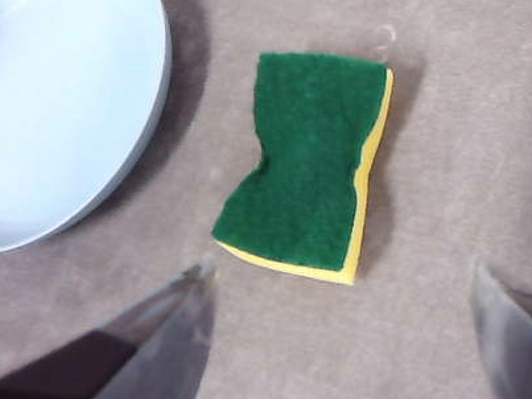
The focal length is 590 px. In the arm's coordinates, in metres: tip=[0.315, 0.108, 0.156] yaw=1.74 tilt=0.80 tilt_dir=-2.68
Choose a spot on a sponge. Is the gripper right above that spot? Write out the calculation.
Sponge: at (302, 168)
Where the gripper would land: (435, 339)
Error right in the image ≈ -0.053 m
Error up in the image ≈ 0.074 m
Image right, in the arm's axes = (cos(yaw), sin(yaw)) = (cos(1.74), sin(1.74)) = (-0.168, 0.986)
Image up, in the arm's axes = (-sin(yaw), cos(yaw)) = (-0.986, -0.168)
Move = error right × image right + error up × image up = -0.053 × (-0.168, 0.986) + 0.074 × (-0.986, -0.168) = (-0.064, -0.065) m
Target = tip + move = (0.315, 0.108) + (-0.064, -0.065) = (0.251, 0.043) m
Distance to move = √((-0.064)² + (-0.065)²) = 0.091 m
Lined up (within 0.02 m)? 0.091 ≥ 0.02, so no
